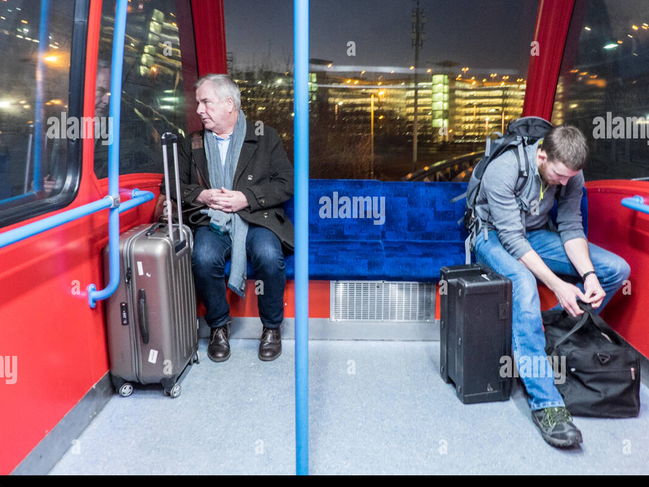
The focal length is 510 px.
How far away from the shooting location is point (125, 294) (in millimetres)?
2272

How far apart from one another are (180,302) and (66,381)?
57 centimetres

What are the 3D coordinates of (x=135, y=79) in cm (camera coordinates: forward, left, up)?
(284, 103, 89)

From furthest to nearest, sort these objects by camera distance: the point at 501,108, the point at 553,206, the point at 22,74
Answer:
the point at 501,108, the point at 553,206, the point at 22,74

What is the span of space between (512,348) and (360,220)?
4.60 feet

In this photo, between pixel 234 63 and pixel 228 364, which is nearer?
pixel 228 364

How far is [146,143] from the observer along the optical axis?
2.93m

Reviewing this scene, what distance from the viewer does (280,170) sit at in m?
2.92

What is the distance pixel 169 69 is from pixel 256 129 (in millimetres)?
823

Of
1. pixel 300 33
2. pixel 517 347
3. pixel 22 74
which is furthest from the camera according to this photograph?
pixel 517 347

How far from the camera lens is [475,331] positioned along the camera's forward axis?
218 cm

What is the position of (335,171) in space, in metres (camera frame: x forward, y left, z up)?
(3.78, -0.09, 0.53)

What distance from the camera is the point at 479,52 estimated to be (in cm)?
356

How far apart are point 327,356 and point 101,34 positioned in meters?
1.88

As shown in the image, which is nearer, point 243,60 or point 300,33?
point 300,33

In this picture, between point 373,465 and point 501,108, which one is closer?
point 373,465

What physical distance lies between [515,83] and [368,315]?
2.06 meters

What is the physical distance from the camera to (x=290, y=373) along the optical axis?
8.45ft

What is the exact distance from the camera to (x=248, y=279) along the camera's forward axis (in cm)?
289

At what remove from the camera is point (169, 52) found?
10.8ft

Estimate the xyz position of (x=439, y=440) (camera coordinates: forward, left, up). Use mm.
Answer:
(1983, -453, -771)

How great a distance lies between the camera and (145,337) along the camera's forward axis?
2280mm

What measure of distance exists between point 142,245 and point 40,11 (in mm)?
958
